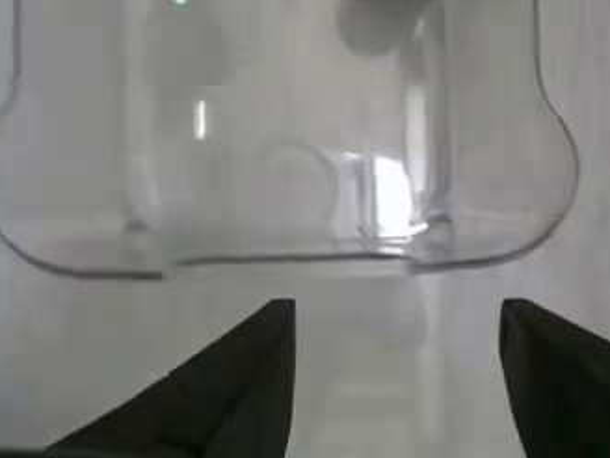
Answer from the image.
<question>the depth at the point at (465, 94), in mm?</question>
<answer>277mm</answer>
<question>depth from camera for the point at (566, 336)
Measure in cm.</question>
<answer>9cm</answer>
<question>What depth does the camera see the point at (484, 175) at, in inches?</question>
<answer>11in</answer>
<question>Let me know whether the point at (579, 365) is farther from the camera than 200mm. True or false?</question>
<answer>false</answer>
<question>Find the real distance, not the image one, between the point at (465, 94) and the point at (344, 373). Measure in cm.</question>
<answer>14cm</answer>
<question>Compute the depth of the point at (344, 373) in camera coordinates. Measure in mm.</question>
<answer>271mm</answer>
